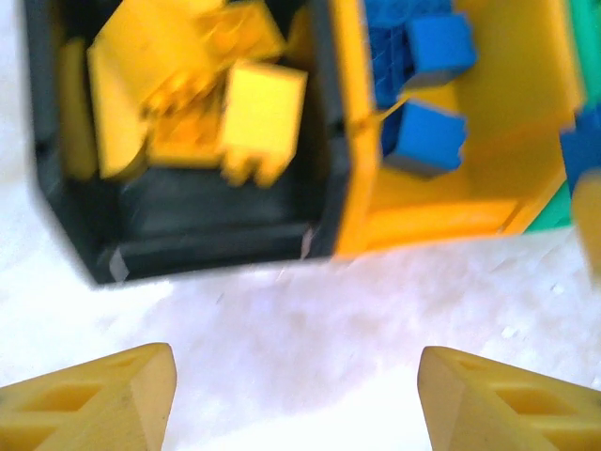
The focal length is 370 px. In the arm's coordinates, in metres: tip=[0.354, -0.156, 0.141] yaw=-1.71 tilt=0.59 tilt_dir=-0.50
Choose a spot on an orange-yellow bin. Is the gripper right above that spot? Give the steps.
Orange-yellow bin: pixel (520, 94)
Going straight down, the gripper lands at: (246, 305)
Gap right in the image: about 0.141 m
Gap up in the image: about 0.118 m
Image right, in the arm's axes = (cos(yaw), sin(yaw)) = (cos(-1.71), sin(-1.71)) = (-0.139, -0.990)
Image up, in the arm's axes = (-sin(yaw), cos(yaw)) = (0.990, -0.139)
Move = gap right * image right + gap up * image up = 0.141 * (-0.139, -0.990) + 0.118 * (0.990, -0.139) = (0.097, -0.156) m
Goal = tip + move = (0.354, -0.156) + (0.097, -0.156) = (0.451, -0.312) m
Distance to move = sqrt(0.097^2 + (-0.156)^2) = 0.184 m
Lined up (within 0.02 m)? 0.184 >= 0.02, so no
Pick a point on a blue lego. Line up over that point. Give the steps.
Blue lego: pixel (433, 135)
Going straight down, the gripper lands at: (246, 305)
Gap right in the image: about 0.099 m
Gap up in the image: about 0.098 m
Image right, in the arm's axes = (cos(yaw), sin(yaw)) = (cos(-1.71), sin(-1.71)) = (-0.139, -0.990)
Image up, in the arm's axes = (-sin(yaw), cos(yaw)) = (0.990, -0.139)
Move = gap right * image right + gap up * image up = 0.099 * (-0.139, -0.990) + 0.098 * (0.990, -0.139) = (0.083, -0.112) m
Goal = tip + move = (0.354, -0.156) + (0.083, -0.112) = (0.437, -0.268) m
Distance to move = sqrt(0.083^2 + (-0.112)^2) = 0.139 m
Lined up to begin with (within 0.02 m)? 0.139 >= 0.02, so no
